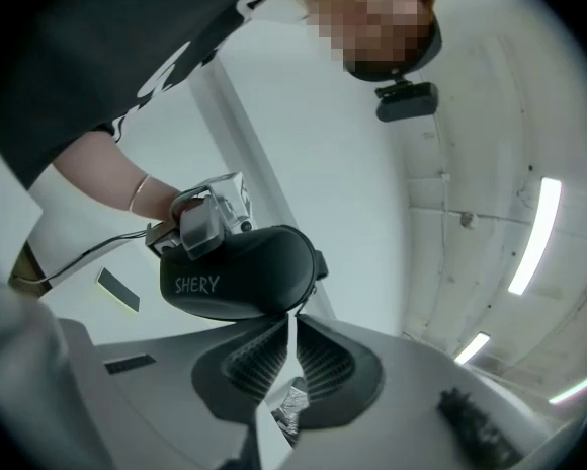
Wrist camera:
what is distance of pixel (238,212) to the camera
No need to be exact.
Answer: 187 mm
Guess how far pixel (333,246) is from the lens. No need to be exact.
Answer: 978 mm
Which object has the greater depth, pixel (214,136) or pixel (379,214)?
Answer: Pixel (379,214)
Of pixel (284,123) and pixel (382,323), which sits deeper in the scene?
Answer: Pixel (382,323)
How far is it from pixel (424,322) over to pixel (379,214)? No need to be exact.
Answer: 2703 mm
